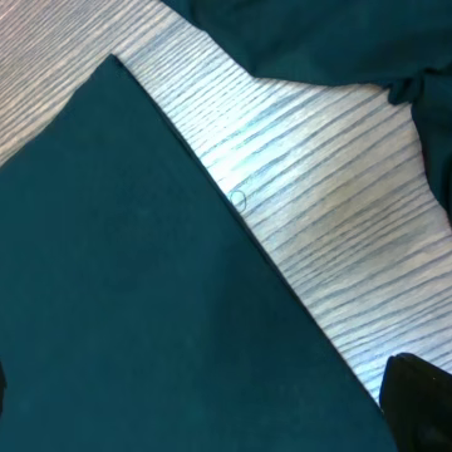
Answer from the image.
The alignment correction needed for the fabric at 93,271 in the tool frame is 8 centimeters left and 9 centimeters down.
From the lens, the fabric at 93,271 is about 31 centimeters away.
